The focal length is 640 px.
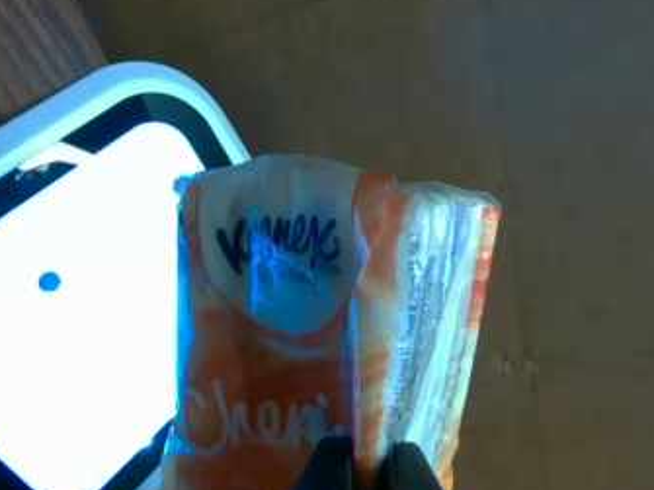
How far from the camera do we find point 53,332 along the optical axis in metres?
0.131

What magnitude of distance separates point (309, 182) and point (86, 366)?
0.228ft

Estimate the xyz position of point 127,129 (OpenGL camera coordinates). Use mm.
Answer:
(-41, 24, -136)

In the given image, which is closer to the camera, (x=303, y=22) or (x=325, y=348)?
(x=325, y=348)

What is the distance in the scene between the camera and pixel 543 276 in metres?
0.213

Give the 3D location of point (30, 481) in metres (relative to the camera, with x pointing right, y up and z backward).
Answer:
(-0.059, -0.047, -0.130)

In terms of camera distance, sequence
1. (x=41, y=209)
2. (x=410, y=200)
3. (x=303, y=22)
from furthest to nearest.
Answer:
(x=303, y=22)
(x=41, y=209)
(x=410, y=200)

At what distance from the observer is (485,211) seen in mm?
103

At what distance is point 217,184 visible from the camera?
10.5 cm

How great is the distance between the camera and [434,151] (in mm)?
214

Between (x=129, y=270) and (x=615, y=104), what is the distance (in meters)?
0.141

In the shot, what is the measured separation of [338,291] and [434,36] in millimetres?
129

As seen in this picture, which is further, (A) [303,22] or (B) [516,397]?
(B) [516,397]

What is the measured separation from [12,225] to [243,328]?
5.3cm

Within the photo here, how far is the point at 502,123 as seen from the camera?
0.651 feet

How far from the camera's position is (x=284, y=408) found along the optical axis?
0.101 meters

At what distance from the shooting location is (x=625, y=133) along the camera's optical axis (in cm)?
18.1

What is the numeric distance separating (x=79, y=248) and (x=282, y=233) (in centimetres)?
5.4

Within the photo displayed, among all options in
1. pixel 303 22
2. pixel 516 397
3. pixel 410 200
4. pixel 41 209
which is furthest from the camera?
pixel 516 397

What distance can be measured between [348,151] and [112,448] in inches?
5.16

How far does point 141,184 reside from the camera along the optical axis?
140 millimetres

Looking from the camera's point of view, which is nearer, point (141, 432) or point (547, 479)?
point (141, 432)

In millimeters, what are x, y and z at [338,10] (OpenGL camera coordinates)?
(4, 78, -210)
